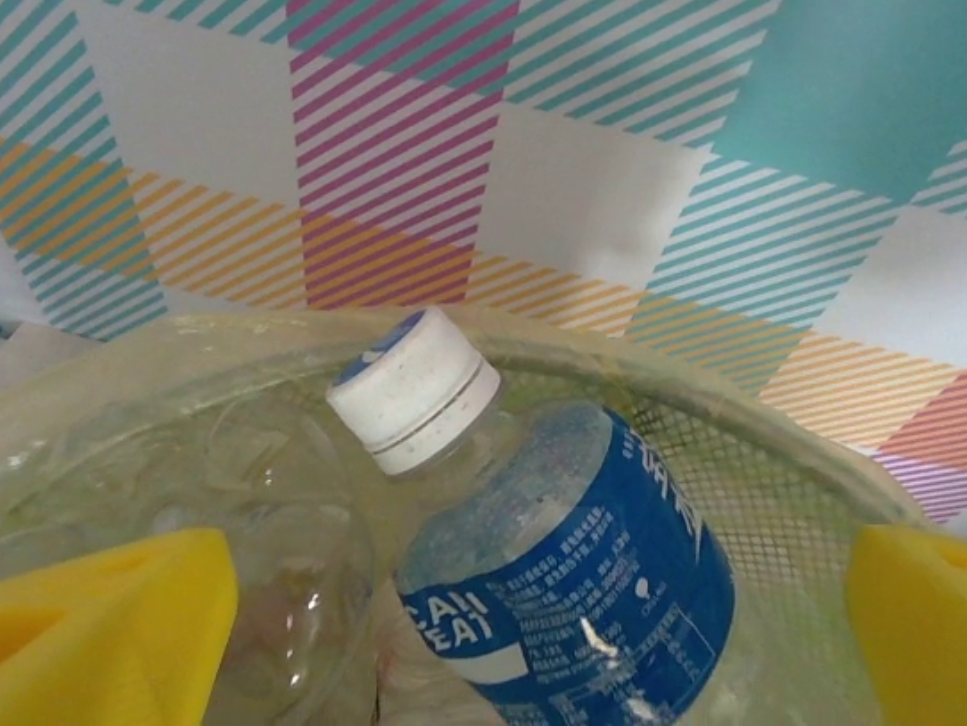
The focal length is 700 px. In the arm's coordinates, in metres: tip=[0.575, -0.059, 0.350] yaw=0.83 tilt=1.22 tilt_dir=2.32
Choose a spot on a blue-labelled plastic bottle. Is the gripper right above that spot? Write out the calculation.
Blue-labelled plastic bottle: at (562, 557)
Going straight down, the gripper lands at: (468, 693)
Error right in the image ≈ 0.012 m
Error up in the image ≈ 0.015 m
Image right, in the arm's axes = (cos(yaw), sin(yaw)) = (cos(0.83), sin(0.83)) = (0.675, 0.738)
Image up, in the arm's axes = (-sin(yaw), cos(yaw)) = (-0.738, 0.675)
Move = error right × image right + error up × image up = 0.012 × (0.675, 0.738) + 0.015 × (-0.738, 0.675) = (-0.003, 0.019) m
New position = tip + move = (0.575, -0.059) + (-0.003, 0.019) = (0.572, -0.040) m
Length of the move = √((-0.003)² + 0.019²) = 0.019 m
Lined up (within 0.02 m)? 0.019 < 0.02, so yes
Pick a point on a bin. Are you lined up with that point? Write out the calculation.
Bin: at (759, 414)
Going straight down, the gripper lands at: (468, 693)
Error right in the image ≈ 0.064 m
Error up in the image ≈ 0.059 m
Image right, in the arm's axes = (cos(yaw), sin(yaw)) = (cos(0.83), sin(0.83)) = (0.675, 0.738)
Image up, in the arm's axes = (-sin(yaw), cos(yaw)) = (-0.738, 0.675)
Move = error right × image right + error up × image up = 0.064 × (0.675, 0.738) + 0.059 × (-0.738, 0.675) = (0.000, 0.087) m
New position = tip + move = (0.575, -0.059) + (0.000, 0.087) = (0.575, 0.028) m
Length of the move = √(0.000² + 0.087²) = 0.087 m
Lined up (within 0.02 m)? 0.087 ≥ 0.02, so no
